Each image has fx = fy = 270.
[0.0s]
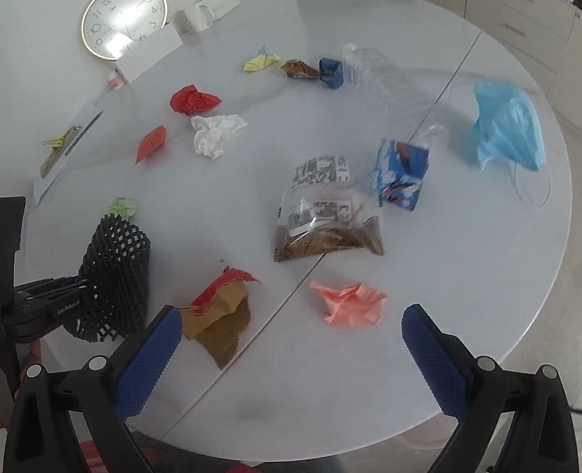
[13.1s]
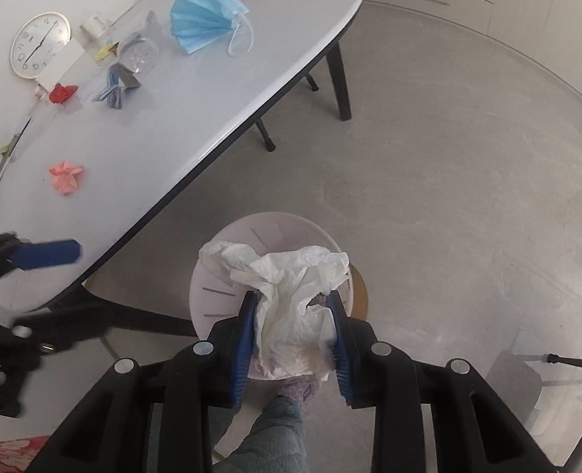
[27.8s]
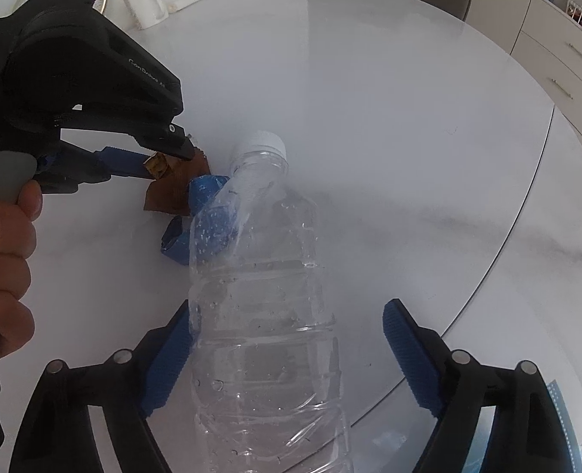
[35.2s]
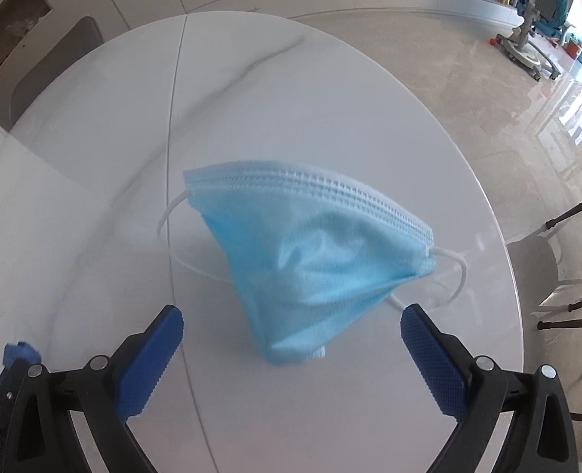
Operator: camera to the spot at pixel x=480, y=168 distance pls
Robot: The camera is 37.7 inches from the spot at pixel x=480, y=168.
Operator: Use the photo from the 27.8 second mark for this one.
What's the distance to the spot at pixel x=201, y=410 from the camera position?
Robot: 4.8 inches, roughly.
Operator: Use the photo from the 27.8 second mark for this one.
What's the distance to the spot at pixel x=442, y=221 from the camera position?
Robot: Looks like 6.3 inches.
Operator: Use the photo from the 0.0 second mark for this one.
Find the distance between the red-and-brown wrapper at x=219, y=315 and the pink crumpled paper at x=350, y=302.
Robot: Best guess: 4.3 inches.
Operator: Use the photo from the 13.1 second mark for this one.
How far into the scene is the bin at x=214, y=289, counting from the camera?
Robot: It's roughly 17.8 inches from the lens.
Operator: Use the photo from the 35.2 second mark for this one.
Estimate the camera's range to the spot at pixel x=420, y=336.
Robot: Looks like 3.4 inches.
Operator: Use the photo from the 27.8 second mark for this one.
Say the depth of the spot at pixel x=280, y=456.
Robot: Close to 4.3 inches.
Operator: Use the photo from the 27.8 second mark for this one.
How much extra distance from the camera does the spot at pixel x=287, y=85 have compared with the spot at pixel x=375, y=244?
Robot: 2.7 inches more distance.
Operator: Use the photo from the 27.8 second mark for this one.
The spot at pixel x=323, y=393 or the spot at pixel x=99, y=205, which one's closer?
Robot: The spot at pixel x=323, y=393 is in front.
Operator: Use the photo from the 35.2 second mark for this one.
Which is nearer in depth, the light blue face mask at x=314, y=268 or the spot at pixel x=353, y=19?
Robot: Should be the light blue face mask at x=314, y=268.
